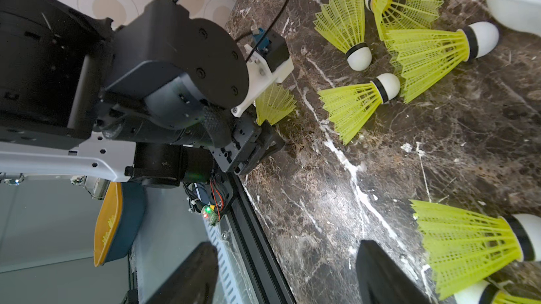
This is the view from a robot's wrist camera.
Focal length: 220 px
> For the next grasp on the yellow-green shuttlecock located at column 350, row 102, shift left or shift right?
right
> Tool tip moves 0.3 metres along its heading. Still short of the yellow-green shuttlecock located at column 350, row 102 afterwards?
no
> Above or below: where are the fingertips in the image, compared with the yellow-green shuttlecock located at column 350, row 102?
below
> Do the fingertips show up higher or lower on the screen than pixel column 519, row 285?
higher
